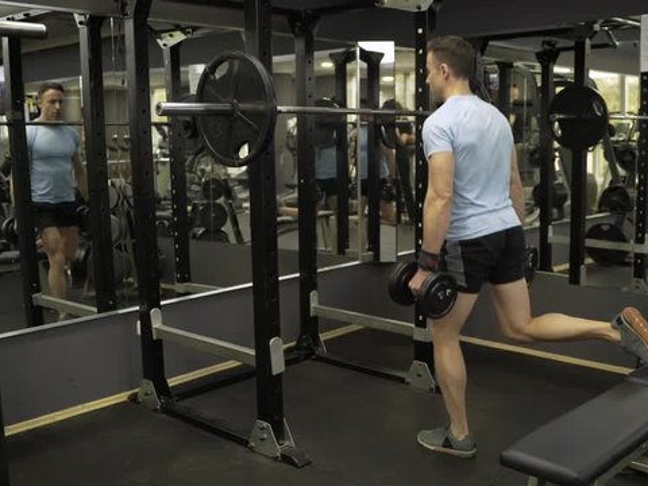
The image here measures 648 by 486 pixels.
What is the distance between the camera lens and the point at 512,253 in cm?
254

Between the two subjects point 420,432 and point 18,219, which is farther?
point 18,219

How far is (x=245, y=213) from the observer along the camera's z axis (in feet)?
14.9

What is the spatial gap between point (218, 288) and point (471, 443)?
69.5 inches

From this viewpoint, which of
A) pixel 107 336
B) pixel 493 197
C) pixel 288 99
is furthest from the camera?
pixel 288 99

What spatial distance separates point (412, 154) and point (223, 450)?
2.61 m

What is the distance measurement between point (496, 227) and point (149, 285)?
1493 mm

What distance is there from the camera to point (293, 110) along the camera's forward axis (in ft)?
8.33

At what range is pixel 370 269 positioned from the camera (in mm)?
4407

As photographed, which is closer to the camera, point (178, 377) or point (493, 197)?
point (493, 197)

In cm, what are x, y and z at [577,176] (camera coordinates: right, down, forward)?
(143, -38, 407)

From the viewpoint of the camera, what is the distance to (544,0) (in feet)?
12.3

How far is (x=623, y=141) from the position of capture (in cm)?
436

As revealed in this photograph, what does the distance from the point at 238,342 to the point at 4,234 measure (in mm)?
1220

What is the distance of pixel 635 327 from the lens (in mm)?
2316

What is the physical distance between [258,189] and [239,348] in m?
0.64

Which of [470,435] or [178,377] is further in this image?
[178,377]

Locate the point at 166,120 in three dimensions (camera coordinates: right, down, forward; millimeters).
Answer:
(-911, -709, 4254)

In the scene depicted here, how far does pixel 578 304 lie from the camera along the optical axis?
3.67 metres

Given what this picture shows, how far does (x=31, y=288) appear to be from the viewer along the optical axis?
3.36 m

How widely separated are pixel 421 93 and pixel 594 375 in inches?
62.2

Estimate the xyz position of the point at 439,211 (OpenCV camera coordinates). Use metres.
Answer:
(0.38, -0.10, 2.38)

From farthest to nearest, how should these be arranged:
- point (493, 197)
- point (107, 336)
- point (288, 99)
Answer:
point (288, 99) > point (107, 336) > point (493, 197)
